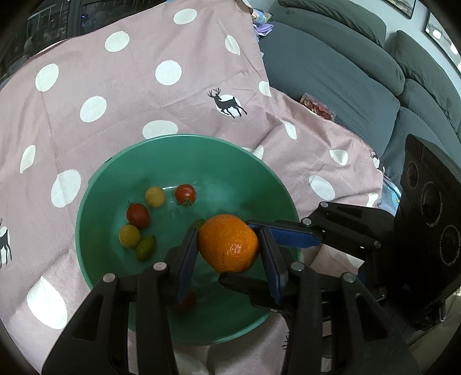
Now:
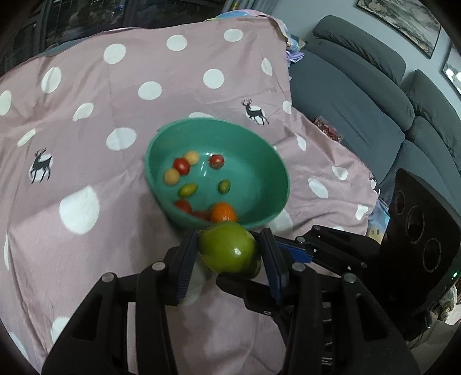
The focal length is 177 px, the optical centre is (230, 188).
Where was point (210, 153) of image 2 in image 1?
[176, 185]
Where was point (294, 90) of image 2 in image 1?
[270, 68]
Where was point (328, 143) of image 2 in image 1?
[320, 123]
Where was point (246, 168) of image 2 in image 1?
[228, 193]
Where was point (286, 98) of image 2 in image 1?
[261, 78]
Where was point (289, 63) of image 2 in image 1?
[258, 37]
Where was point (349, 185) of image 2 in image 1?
[352, 169]
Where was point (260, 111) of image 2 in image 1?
[233, 100]
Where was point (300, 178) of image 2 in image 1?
[299, 181]
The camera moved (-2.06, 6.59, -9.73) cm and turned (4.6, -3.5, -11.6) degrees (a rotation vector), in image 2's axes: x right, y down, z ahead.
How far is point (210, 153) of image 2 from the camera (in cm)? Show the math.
In image 1: (176, 185)
Lens distortion: small
With the camera's turn undone = (176, 185) rotated by (-4.6, 3.5, 11.6) degrees = (188, 190)
Shift in y = 190 − 153 = 37 px
Pixels from centre = 190 − 188 = 2 px
Depth = (focal length × move down − pixels from centre × move ahead) / shift = (177 × 6.59 − 2 × (-9.73)) / 37 = (1166.43 − (-19.46)) / 37 = 1185.89 / 37 = 32.1 cm
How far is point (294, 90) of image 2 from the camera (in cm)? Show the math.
In image 1: (270, 68)
Lens distortion: too large to triangulate
Depth by eye ≈ 61.2 cm
